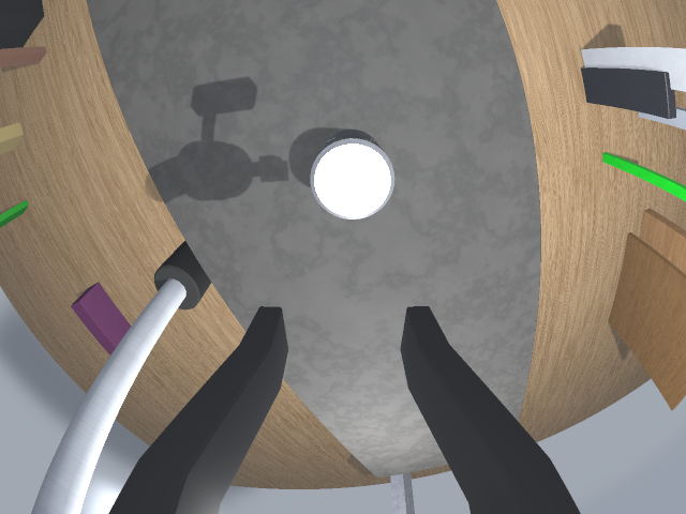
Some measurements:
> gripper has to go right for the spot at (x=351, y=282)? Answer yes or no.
Yes
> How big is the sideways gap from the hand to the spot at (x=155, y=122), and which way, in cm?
25.5 cm left
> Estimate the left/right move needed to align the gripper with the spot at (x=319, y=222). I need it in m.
0.032 m left
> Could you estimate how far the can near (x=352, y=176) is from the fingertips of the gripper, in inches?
~6.6 in
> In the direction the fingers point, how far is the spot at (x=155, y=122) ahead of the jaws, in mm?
~276 mm
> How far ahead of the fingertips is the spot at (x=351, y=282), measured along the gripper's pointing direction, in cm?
~28.2 cm
